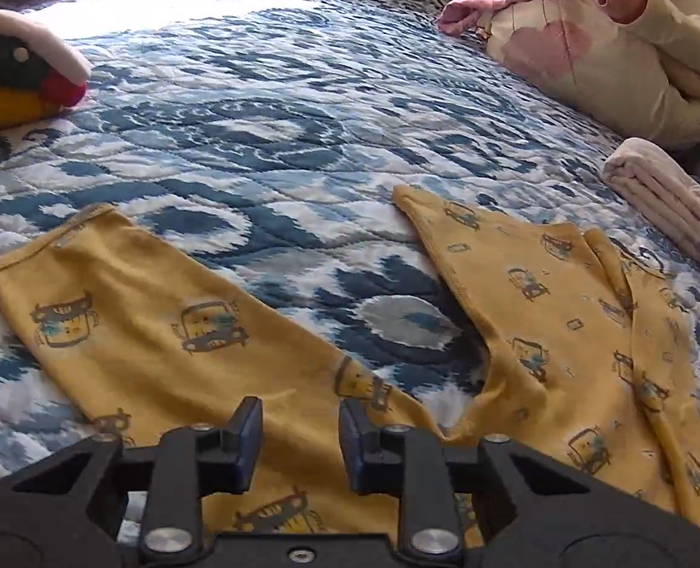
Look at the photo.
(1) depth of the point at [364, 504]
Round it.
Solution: Roughly 0.16 meters.
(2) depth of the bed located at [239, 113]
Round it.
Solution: Roughly 0.37 meters.
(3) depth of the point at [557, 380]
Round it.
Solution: Roughly 0.24 meters.
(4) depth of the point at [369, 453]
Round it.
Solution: Roughly 0.10 meters.
